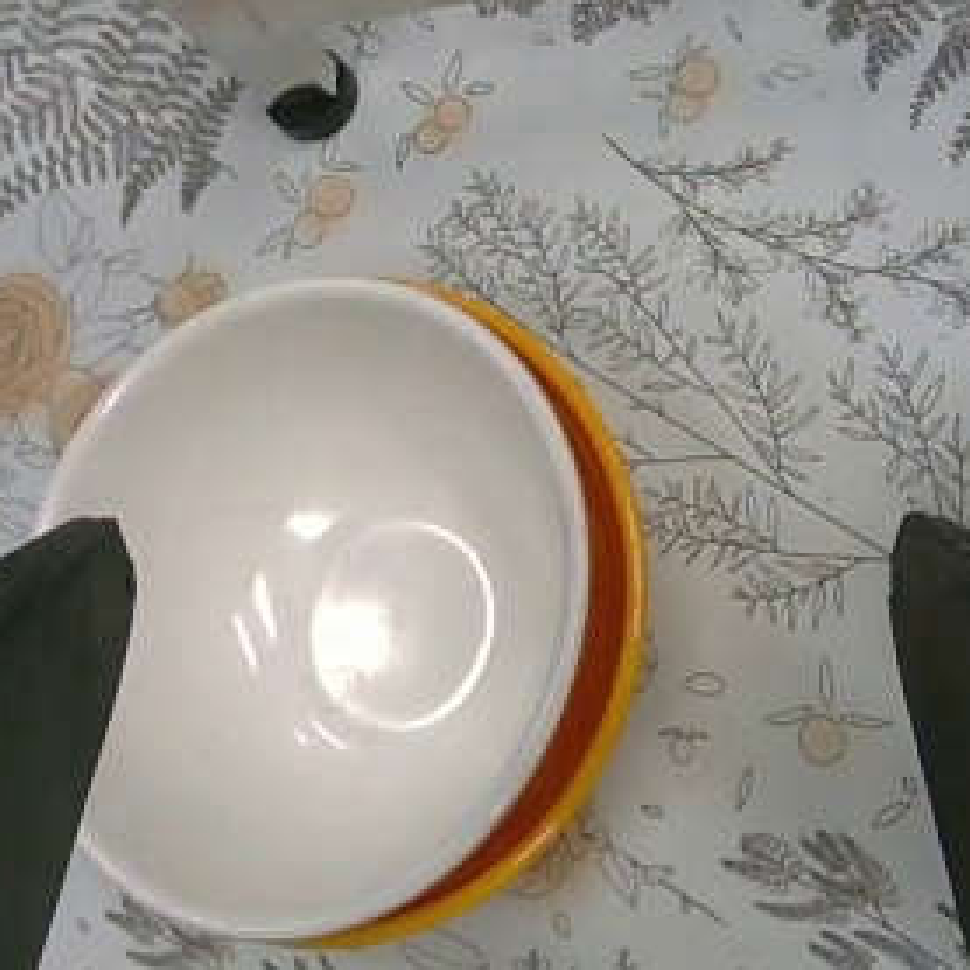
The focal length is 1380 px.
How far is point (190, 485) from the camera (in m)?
0.28
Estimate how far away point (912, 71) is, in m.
0.30
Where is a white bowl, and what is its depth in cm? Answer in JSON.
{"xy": [334, 477], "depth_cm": 28.5}
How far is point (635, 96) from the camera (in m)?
0.32
